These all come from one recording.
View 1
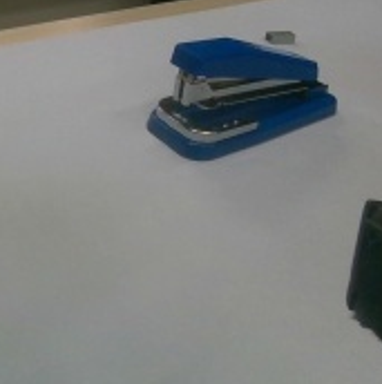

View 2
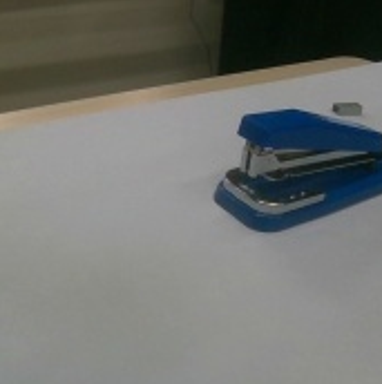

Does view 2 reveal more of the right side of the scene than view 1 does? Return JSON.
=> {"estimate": "no"}
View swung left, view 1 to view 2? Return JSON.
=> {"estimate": "yes"}
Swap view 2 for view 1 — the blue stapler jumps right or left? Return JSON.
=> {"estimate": "left"}
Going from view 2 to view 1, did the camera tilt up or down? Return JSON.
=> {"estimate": "down"}
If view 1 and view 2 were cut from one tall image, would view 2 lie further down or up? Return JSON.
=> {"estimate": "up"}
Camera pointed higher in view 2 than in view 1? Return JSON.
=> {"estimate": "yes"}
